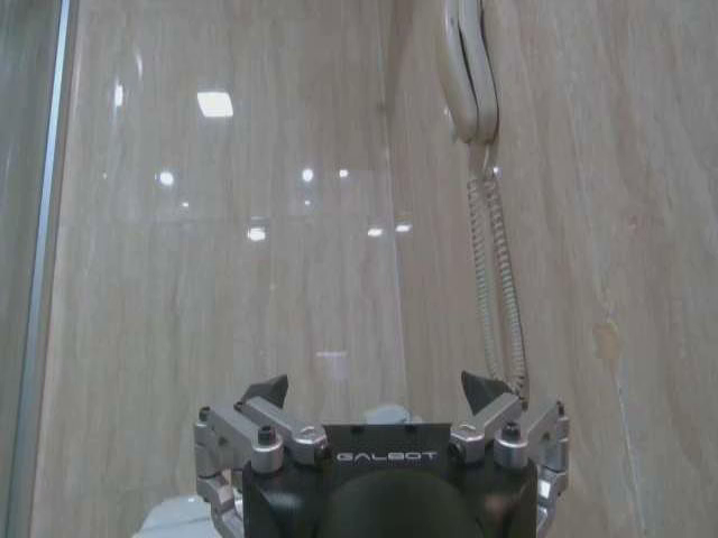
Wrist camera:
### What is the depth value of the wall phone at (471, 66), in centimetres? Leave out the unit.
52.0

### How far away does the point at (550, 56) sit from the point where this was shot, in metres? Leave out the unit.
0.401

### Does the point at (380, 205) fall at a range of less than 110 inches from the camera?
yes

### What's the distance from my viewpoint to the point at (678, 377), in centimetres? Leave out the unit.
25.3

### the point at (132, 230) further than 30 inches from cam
yes

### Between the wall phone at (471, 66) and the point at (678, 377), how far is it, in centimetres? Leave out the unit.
39.0

